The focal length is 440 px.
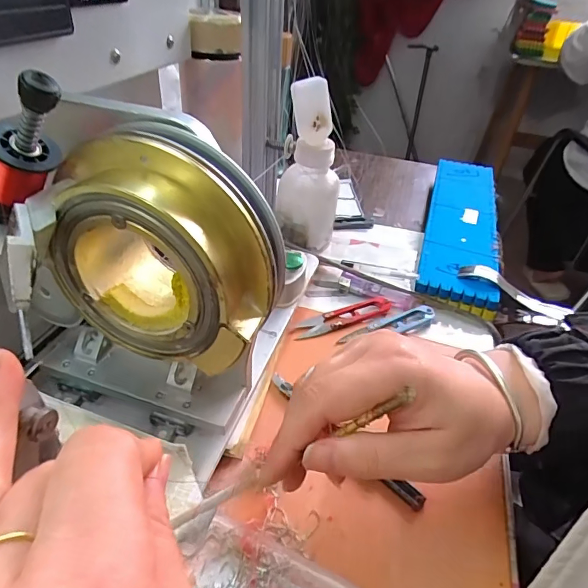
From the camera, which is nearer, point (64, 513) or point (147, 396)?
point (64, 513)

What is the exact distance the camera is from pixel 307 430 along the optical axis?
0.196m

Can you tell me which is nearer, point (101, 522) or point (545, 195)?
point (101, 522)

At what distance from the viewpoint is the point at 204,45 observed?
0.379 metres

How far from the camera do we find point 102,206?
0.593 ft

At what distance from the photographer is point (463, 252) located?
0.479 meters

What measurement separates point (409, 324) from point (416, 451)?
0.721 ft

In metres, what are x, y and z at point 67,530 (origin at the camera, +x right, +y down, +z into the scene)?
(-0.051, 0.053, 0.099)

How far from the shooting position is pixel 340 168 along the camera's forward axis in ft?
2.236

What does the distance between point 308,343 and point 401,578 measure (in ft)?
0.618

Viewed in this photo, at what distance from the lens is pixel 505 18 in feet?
5.772

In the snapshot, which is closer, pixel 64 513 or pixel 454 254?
pixel 64 513

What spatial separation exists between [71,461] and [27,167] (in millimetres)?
129

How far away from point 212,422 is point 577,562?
0.647 ft

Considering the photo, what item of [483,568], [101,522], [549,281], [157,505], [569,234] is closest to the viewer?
[101,522]

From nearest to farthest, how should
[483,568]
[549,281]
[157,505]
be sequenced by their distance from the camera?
[157,505] < [483,568] < [549,281]

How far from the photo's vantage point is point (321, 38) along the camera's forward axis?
1.583 meters

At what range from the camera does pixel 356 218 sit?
56.7 cm

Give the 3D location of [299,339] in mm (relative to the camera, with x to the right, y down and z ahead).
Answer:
(5, 41, 387)

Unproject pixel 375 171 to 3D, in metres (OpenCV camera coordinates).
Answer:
(0.131, -0.197, 0.701)

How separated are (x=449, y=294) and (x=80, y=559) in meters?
0.394

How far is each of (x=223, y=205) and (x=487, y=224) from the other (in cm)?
44.6

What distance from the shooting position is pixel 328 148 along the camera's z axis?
1.421 ft
